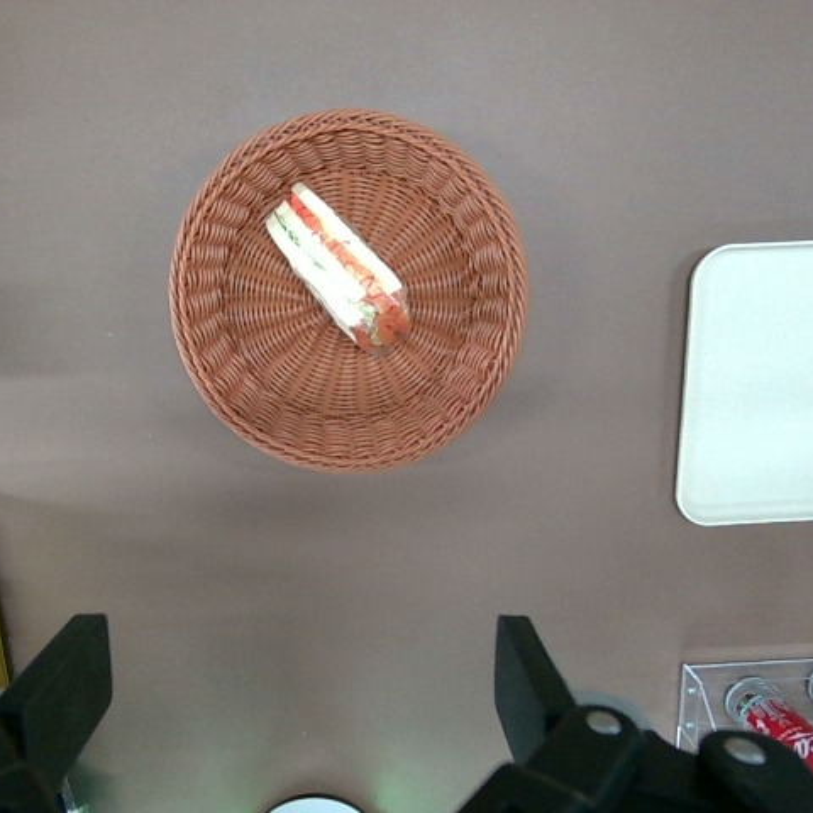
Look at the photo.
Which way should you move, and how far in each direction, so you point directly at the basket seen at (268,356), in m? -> left 0.065, then up 0.033
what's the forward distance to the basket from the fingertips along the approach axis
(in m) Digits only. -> 0.438
